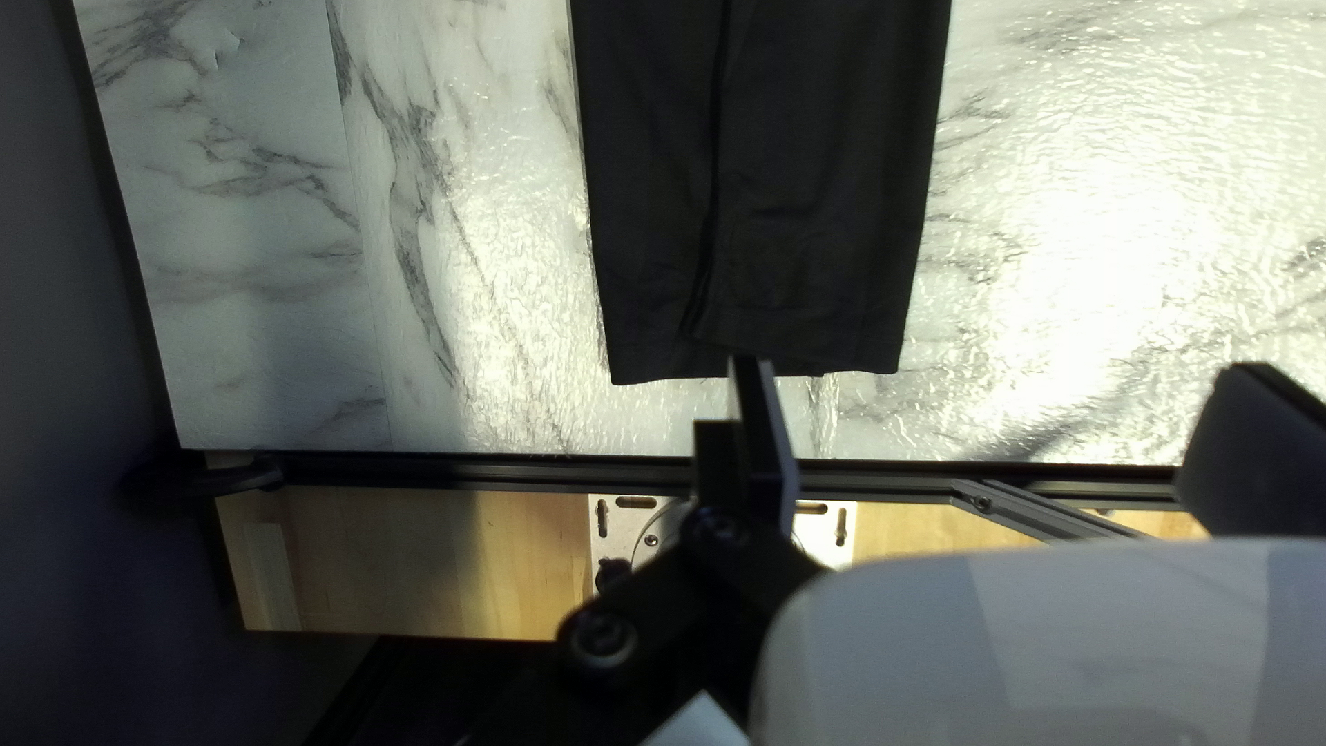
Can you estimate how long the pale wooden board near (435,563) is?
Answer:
28.0 cm or so.
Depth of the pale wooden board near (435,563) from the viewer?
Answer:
It's about 57.4 cm away.
